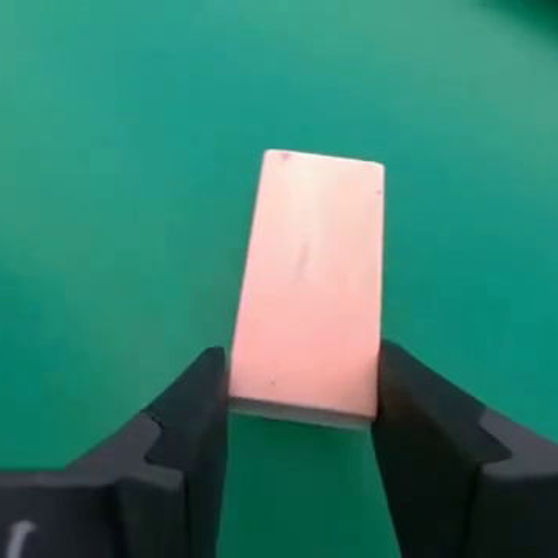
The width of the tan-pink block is 0.03 m.
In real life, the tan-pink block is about 0.06 m long.
